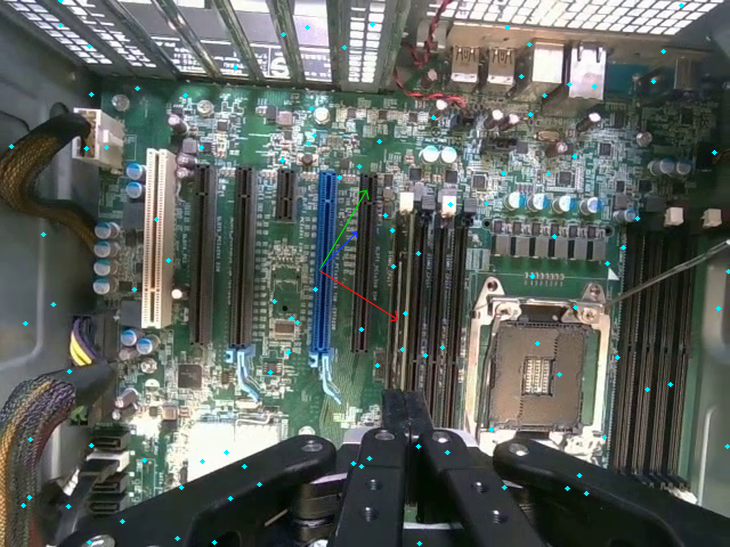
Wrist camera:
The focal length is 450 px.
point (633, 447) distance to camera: 0.240 m
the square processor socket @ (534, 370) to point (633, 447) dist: 0.070 m
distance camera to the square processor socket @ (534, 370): 0.236 m
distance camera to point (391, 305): 0.230 m
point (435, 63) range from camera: 0.221 m
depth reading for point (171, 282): 0.220 m
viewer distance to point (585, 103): 0.209 m
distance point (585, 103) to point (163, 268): 0.214 m
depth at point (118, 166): 0.217 m
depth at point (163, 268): 0.212 m
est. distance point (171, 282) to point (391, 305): 0.110 m
